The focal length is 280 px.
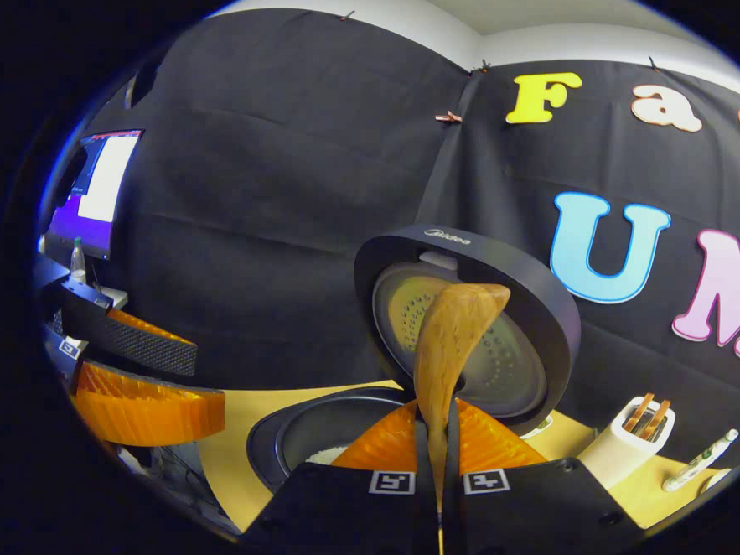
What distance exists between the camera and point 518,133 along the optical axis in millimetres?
699

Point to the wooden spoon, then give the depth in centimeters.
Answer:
(450, 337), 10.3 centimeters

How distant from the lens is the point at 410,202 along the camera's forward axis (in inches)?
39.89

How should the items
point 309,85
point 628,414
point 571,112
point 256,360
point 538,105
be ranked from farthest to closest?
point 256,360
point 309,85
point 538,105
point 571,112
point 628,414

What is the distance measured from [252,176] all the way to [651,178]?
51.19 inches

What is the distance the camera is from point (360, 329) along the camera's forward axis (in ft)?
3.340

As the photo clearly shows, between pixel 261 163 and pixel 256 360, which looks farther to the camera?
pixel 256 360

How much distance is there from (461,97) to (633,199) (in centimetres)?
88.9

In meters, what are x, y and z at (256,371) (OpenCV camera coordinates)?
(-0.544, 0.472, 1.089)

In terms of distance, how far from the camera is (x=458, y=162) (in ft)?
2.981

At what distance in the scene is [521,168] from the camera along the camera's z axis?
2.300ft

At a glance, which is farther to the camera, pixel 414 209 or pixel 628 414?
pixel 414 209

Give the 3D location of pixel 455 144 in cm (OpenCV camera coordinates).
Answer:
(30.8, -60.1, 91.3)

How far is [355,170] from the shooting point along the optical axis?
2.944 feet

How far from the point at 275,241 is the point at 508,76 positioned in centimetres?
121.4

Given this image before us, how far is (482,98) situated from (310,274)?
1077 mm

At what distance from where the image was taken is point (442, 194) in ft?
3.156

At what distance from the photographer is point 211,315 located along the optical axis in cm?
94.9
